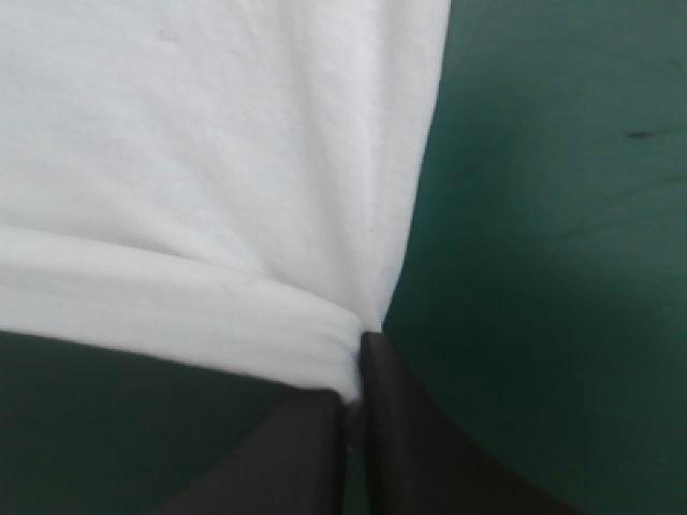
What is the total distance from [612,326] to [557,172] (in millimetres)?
37

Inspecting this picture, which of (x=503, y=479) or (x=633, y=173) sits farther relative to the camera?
(x=633, y=173)

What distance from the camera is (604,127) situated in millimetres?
112

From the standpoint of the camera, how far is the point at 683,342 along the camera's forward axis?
0.117 metres

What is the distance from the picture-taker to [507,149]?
116mm

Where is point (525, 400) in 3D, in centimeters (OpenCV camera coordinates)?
(4.3, 4.0, 12.6)

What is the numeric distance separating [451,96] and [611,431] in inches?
3.35

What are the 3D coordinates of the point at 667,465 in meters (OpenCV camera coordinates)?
(0.074, 0.053, 0.122)

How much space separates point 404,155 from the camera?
0.120m

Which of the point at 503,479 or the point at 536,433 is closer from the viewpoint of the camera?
the point at 503,479

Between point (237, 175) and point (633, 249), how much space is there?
91mm

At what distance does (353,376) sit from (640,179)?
73 millimetres

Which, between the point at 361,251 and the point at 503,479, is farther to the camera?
the point at 361,251

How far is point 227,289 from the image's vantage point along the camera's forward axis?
13.4cm

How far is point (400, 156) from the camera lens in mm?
120

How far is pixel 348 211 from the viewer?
124mm

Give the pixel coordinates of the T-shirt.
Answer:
(216,161)

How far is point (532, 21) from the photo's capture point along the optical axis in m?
0.111
